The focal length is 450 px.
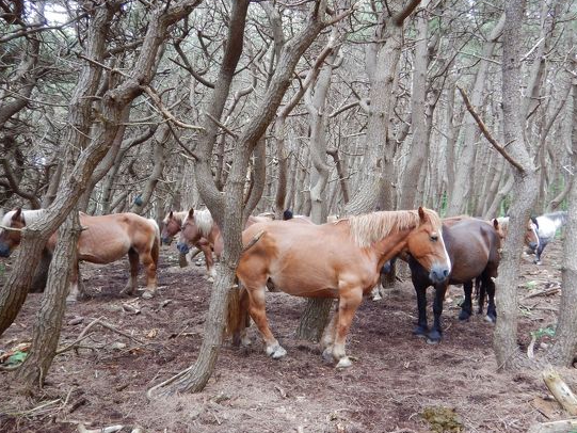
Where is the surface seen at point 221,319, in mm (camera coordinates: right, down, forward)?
(-642, 985, 4306)

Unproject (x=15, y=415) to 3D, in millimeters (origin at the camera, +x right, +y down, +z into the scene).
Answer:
(-2304, 1679, 3777)

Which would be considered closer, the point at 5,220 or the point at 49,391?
the point at 49,391

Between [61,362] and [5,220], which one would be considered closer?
[61,362]

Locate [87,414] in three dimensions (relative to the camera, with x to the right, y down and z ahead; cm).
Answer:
(-178, 176, 399)

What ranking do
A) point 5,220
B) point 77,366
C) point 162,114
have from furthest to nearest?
1. point 5,220
2. point 77,366
3. point 162,114

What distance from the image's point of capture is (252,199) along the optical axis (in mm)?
5871

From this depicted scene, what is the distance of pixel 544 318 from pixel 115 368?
6.71 meters

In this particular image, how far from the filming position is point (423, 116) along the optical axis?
30.0ft

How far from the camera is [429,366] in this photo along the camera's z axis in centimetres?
561

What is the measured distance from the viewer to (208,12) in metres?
8.75

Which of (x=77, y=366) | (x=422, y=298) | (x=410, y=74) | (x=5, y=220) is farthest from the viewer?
(x=410, y=74)

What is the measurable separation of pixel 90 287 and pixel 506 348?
855 cm

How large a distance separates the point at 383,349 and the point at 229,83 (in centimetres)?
408

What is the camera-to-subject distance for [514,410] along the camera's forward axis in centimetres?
422

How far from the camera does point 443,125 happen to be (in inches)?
984

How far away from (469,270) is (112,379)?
548cm

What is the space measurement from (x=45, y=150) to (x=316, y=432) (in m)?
10.4

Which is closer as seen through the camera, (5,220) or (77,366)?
(77,366)

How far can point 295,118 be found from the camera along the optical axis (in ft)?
63.3

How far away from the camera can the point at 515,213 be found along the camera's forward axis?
16.5ft

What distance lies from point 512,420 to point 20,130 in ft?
33.0

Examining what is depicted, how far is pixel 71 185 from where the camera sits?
4.13 metres
